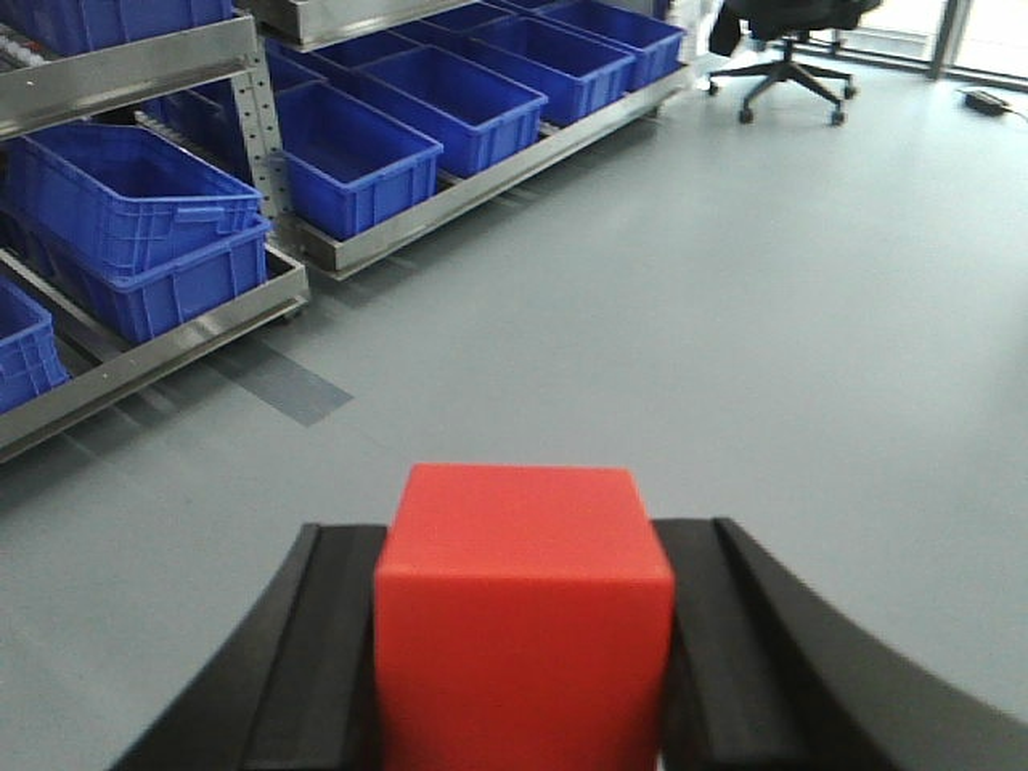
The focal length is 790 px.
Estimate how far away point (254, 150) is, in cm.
183.0
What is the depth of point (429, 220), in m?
2.20
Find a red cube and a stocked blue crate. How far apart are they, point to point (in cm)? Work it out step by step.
Red cube: pixel (526, 582), depth: about 8.7 cm
Stocked blue crate: pixel (130, 216), depth: about 151.3 cm
Gap across the image: about 78.1 cm
Depth gap = 151.3 - 8.7 = 142.6 cm
Straight-line distance = sqrt(gap across the image^2 + depth gap^2) = sqrt(78.1^2 + 142.6^2) = 162.6 cm
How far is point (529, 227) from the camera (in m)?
2.40
